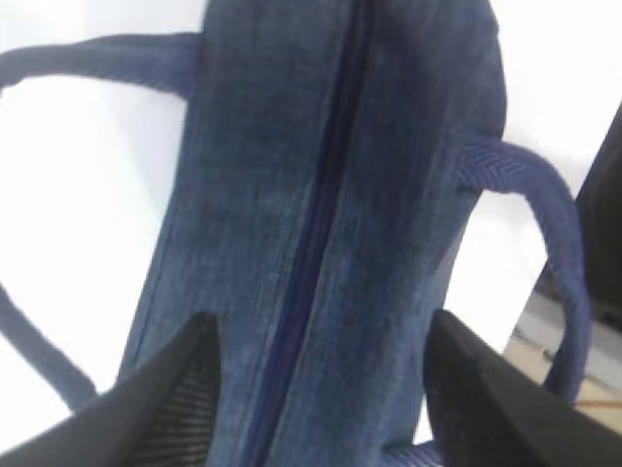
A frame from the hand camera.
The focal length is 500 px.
[request] Which is more close to camera, the spot at (201, 442) or the spot at (554, 312)?
[reply] The spot at (201, 442)
[request] If I'm looking through this camera, how far away is the spot at (50, 222)?
[reply] 36.1 cm
[request] Work out how far the spot at (542, 86) is from the camera's viewpoint.
[reply] 31.2 cm
[request] What's the distance to the spot at (142, 225) from the camera position?
[reply] 35.4 cm
[request] From the camera's point of view, is the spot at (585, 119) or the spot at (495, 375) farther away?
[reply] The spot at (585, 119)
[request] Distance of the spot at (50, 222) relative to the spot at (142, 225)?
[reply] 6.8 cm
